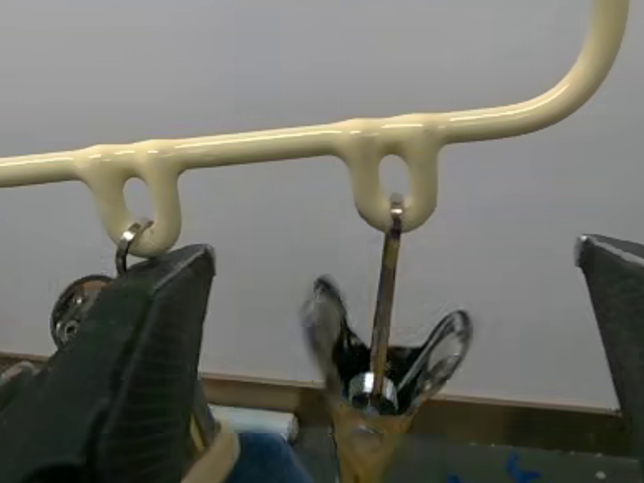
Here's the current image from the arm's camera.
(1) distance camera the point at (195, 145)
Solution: The camera is 13.0 cm from the point at (195, 145).
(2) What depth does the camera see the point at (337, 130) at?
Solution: The camera is 12.3 cm from the point at (337, 130).
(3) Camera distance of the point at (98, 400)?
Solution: Close to 6.6 cm.
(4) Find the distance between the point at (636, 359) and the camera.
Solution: The depth is 8.9 cm.
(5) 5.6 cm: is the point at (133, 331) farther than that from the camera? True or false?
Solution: True
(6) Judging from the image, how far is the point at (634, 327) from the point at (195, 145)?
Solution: It's about 8.5 cm.
